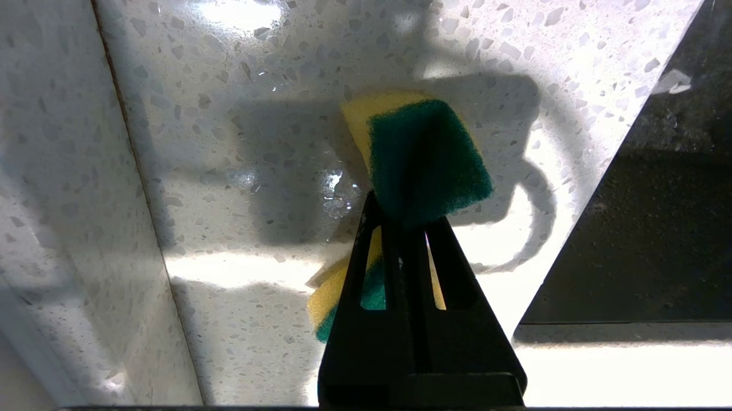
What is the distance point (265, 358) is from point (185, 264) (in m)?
0.07

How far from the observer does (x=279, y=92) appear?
0.371 ft

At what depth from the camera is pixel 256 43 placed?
0.339 ft

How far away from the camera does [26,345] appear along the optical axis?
10.2 cm

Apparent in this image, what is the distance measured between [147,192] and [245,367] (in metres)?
0.11

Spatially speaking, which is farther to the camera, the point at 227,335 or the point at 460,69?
the point at 227,335

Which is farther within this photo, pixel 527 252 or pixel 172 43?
pixel 527 252

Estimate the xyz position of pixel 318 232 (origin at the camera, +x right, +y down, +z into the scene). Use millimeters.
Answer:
(-18, 8, 146)

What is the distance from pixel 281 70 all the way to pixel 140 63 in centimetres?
4.0

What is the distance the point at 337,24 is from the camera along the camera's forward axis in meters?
0.10

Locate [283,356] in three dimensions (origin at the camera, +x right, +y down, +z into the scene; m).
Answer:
(-0.042, 0.074, 0.189)

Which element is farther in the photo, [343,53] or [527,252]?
[527,252]

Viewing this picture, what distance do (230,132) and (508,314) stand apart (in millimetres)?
155

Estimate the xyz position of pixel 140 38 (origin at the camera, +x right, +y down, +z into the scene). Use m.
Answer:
(-0.062, -0.048, 0.101)

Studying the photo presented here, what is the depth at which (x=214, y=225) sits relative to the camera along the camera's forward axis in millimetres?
140

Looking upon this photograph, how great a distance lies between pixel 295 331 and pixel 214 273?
5.0 cm

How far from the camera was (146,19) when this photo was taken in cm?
9.9

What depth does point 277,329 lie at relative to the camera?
17.7cm

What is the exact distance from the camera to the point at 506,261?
165 mm

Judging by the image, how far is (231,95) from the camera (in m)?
0.11

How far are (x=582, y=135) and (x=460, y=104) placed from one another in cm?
4.9
